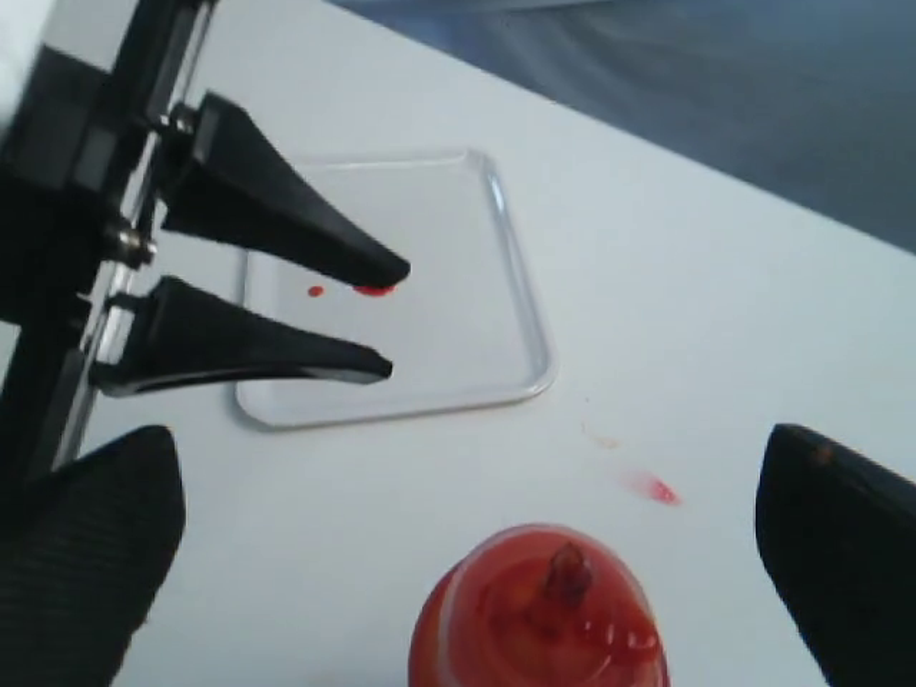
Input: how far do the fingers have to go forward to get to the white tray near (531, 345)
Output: That'd be 34.5 centimeters.
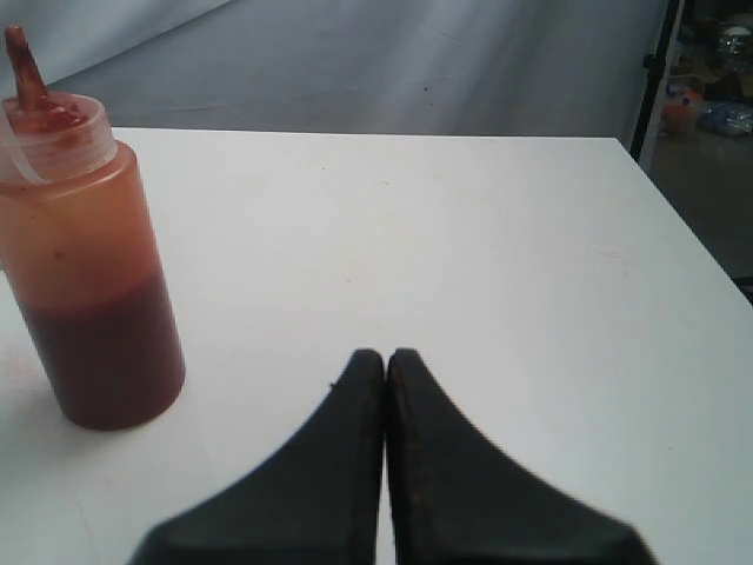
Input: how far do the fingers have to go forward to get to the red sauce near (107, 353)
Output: That'd be 17.5 centimeters.
